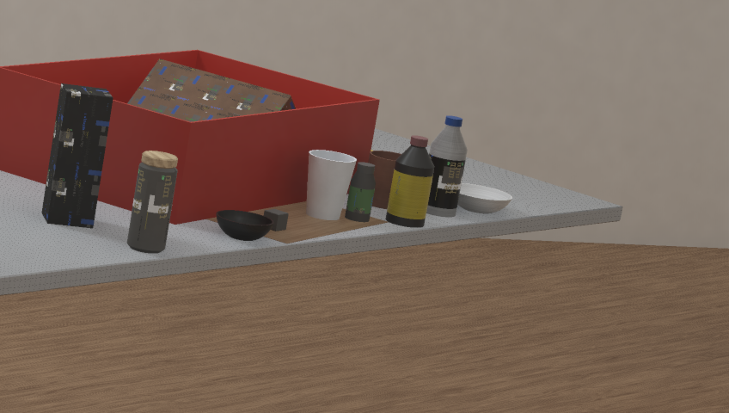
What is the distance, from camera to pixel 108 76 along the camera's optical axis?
5.04 metres

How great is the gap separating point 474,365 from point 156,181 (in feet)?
8.45

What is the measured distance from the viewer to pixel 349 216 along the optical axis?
4859 millimetres

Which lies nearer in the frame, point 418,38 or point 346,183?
point 346,183

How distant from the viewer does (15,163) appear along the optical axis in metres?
4.75

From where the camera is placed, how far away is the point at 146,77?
16.414 ft

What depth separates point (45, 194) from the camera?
4.51 m

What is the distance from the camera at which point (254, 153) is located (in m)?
4.76

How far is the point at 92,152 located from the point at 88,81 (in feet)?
1.84

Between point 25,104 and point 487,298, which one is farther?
point 487,298

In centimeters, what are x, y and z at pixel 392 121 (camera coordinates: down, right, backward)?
(-23.8, 7.9, -797.9)

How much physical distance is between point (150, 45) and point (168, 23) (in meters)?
0.07

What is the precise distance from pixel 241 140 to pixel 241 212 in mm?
145

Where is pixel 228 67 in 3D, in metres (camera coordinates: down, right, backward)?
(-0.256, -0.251, -5.232)

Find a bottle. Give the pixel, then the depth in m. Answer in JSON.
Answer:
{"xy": [411, 185], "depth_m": 4.867}

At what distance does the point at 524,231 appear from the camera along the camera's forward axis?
16.872 ft

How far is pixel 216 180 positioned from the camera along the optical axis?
4675mm

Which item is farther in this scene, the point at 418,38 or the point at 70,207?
the point at 418,38
